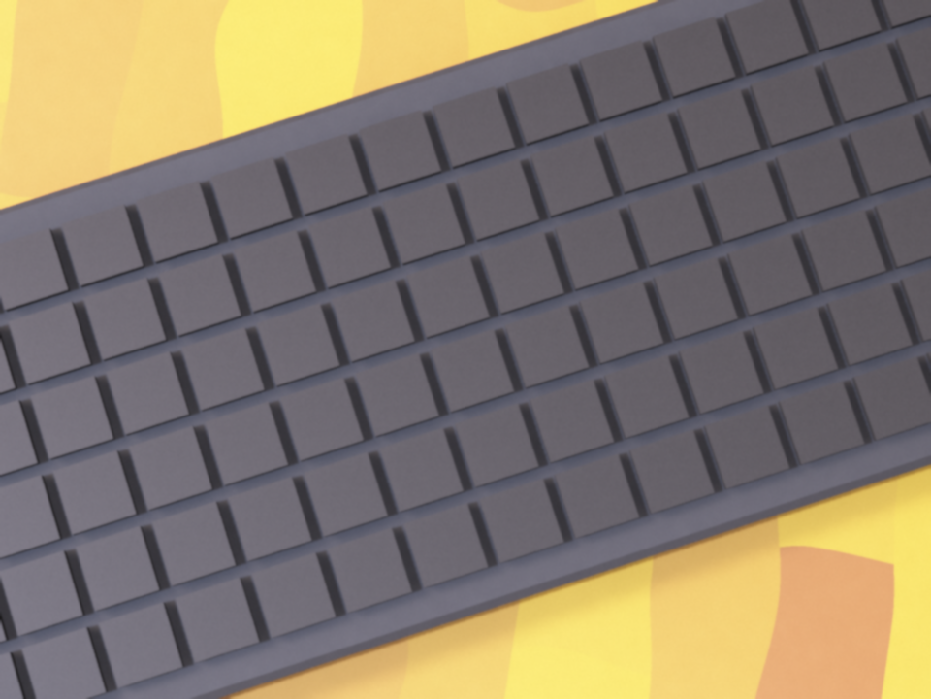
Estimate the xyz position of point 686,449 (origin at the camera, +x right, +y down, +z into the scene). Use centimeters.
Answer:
(5.3, 2.4, 50.9)

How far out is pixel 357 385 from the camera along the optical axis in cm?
51.4

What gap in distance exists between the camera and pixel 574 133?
1.714ft

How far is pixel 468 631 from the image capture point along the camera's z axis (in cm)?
52.0

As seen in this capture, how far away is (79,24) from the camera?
1.774 feet

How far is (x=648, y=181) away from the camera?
51.8 centimetres

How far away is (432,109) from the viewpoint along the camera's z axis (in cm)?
52.3

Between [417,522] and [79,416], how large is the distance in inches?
3.36

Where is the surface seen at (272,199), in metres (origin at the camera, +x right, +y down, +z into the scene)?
(-0.047, -0.037, 0.517)

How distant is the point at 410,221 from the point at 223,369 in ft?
0.189

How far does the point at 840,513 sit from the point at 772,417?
3.2 centimetres

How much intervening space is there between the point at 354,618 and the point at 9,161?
0.478 feet

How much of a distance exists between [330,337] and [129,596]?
0.078 meters

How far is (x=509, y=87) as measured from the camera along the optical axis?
521mm

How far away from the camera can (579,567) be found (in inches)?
20.01

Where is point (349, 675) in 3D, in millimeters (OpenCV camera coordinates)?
(-28, 80, 519)

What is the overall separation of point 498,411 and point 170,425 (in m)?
0.080

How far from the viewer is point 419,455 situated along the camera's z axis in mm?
509
